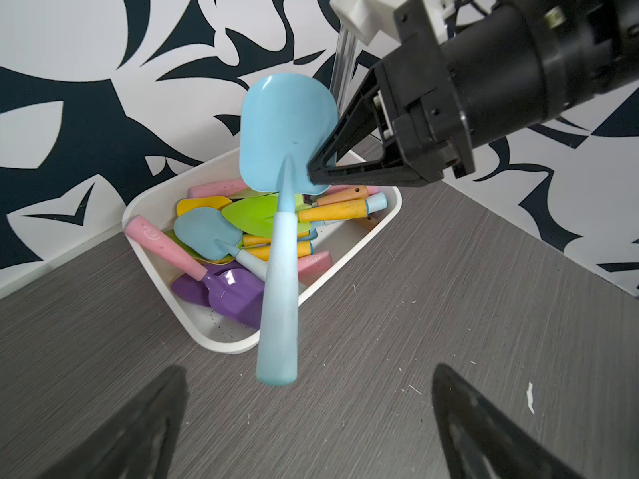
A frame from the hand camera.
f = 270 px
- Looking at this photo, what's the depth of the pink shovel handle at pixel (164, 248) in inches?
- 12.1 in.
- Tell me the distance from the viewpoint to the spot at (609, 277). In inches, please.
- 22.0 in.
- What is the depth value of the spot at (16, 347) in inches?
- 11.1 in.
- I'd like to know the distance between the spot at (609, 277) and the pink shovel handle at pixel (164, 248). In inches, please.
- 31.1 in.
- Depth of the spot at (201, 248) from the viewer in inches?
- 13.6 in.
